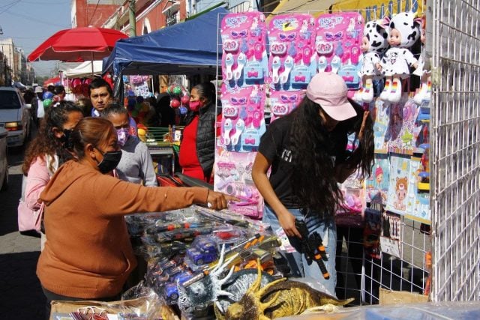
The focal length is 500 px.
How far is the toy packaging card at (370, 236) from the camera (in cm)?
396.5
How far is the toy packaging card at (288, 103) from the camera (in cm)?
428.5
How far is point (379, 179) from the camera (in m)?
3.81
